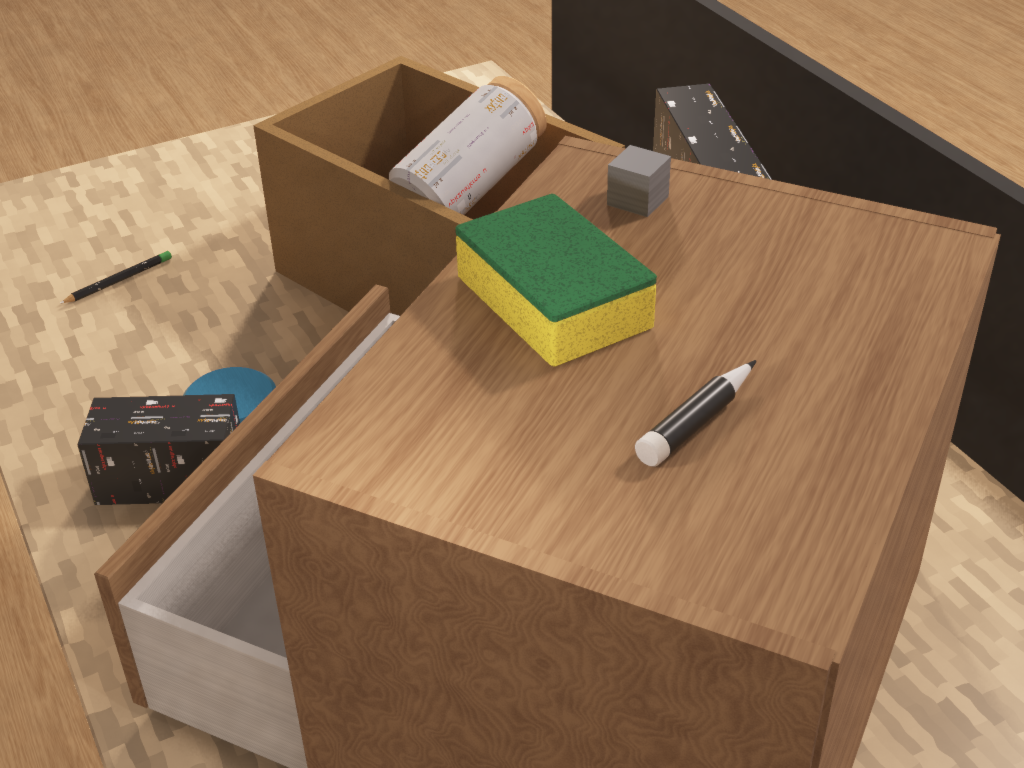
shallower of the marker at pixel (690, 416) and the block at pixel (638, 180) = the marker
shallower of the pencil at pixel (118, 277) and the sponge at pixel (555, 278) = the sponge
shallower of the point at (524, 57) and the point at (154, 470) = the point at (154, 470)
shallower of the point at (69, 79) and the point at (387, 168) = the point at (387, 168)
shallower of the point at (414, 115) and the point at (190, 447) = the point at (190, 447)
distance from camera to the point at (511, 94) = 1.25 metres
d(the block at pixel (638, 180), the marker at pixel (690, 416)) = 0.23 metres
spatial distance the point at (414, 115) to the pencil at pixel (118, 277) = 0.35 metres
